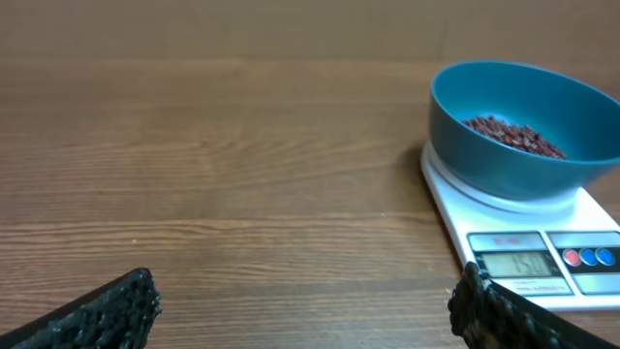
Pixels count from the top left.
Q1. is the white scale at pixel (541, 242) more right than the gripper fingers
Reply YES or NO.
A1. YES

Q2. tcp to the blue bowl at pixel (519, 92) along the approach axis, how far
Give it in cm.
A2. 28.3 centimetres

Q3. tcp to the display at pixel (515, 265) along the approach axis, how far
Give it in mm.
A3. 129 millimetres

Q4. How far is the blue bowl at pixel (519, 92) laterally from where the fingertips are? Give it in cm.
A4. Right 23.2 centimetres

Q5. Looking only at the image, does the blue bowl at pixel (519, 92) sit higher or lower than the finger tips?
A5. Higher

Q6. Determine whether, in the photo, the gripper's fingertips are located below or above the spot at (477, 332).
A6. Above

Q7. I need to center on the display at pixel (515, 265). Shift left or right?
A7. Right

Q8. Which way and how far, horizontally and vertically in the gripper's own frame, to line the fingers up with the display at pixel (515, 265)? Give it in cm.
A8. Right 16.9 centimetres / down 10.8 centimetres

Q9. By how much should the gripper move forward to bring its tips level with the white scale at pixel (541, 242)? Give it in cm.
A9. 14.7 centimetres

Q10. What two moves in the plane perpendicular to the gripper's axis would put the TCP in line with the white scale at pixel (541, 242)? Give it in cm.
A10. Right 19.9 centimetres / down 9.9 centimetres

